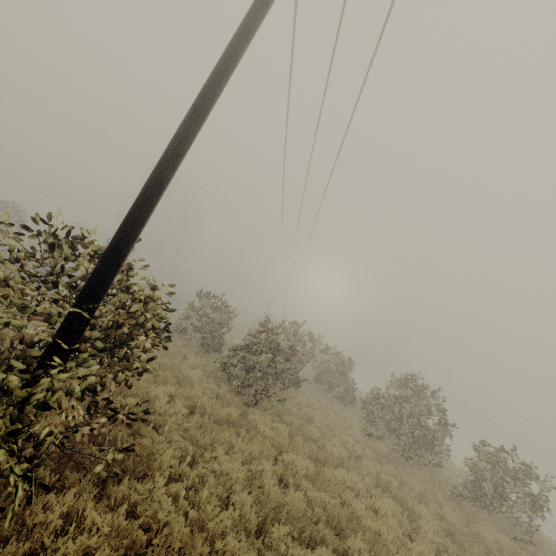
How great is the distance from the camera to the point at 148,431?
5824mm

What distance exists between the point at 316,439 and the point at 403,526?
3629mm

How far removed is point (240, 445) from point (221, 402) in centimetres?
225

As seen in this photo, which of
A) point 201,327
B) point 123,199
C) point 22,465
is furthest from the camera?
point 123,199

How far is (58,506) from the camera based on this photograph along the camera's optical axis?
3395 mm

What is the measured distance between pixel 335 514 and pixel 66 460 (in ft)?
16.4

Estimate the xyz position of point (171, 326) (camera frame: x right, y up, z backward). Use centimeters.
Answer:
(-615, -279, -1608)

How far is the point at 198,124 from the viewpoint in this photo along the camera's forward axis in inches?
150

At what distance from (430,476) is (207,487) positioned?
10301 millimetres

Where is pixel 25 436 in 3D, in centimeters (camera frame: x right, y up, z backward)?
(-268, -168, -295)

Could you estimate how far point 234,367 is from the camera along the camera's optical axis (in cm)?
1105

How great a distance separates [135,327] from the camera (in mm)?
4688

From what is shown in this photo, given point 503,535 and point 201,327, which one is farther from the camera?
point 201,327

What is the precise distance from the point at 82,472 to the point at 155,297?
2932mm

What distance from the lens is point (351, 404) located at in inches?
659

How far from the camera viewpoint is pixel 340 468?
27.0 ft

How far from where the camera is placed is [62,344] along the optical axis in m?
3.32

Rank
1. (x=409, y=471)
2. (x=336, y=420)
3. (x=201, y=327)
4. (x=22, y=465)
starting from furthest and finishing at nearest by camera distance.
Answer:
(x=201, y=327) > (x=336, y=420) > (x=409, y=471) > (x=22, y=465)

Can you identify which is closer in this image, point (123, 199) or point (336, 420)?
point (336, 420)

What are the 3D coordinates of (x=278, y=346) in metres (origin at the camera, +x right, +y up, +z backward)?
(0.02, -2.59, -10.56)

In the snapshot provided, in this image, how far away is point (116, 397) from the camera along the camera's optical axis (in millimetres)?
6750

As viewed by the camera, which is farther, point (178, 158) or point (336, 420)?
point (336, 420)
